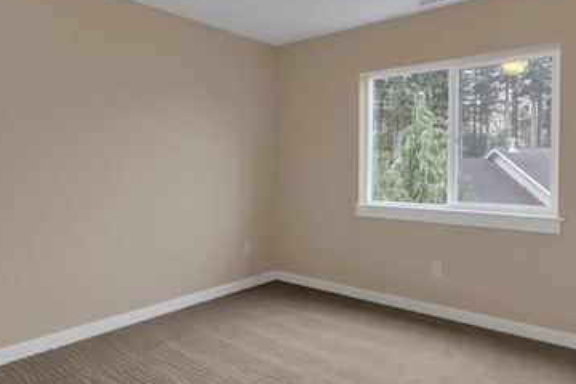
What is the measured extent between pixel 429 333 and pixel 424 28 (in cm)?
235

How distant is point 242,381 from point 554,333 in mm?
2105

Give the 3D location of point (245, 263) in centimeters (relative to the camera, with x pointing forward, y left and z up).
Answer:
(430, 42, -68)

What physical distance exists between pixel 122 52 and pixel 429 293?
9.99ft

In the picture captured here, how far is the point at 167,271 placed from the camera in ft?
11.8

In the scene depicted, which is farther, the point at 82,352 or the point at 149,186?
the point at 149,186

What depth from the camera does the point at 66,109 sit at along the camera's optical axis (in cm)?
289

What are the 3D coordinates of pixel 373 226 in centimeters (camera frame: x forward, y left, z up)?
(387, -75, -29)

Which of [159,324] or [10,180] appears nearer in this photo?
[10,180]

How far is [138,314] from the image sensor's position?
3.40m

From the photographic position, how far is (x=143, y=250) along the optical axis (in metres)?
3.41

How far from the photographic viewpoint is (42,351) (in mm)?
2865

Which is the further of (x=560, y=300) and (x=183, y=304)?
(x=183, y=304)

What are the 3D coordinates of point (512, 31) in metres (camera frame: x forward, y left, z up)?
(3.03, -1.58, 1.14)

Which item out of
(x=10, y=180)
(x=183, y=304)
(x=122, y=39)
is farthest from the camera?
(x=183, y=304)

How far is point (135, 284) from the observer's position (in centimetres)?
338

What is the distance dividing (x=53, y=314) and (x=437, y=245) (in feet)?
9.30

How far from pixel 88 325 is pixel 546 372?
116 inches

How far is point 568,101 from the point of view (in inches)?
112

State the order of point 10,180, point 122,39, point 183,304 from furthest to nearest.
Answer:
point 183,304
point 122,39
point 10,180

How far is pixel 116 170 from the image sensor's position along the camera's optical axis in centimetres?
320

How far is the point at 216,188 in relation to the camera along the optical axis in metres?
3.96

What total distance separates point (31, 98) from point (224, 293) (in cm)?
231
